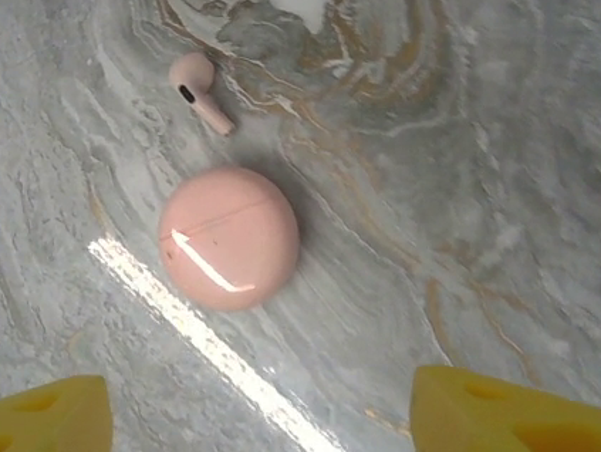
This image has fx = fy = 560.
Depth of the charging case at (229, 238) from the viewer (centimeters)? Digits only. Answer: 18.0
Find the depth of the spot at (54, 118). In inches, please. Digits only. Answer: 8.6
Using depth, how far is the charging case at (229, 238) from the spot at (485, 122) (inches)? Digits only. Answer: 3.5
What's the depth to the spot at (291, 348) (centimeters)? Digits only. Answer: 20.0
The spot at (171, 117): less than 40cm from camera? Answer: Yes.
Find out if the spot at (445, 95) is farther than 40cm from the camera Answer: No.
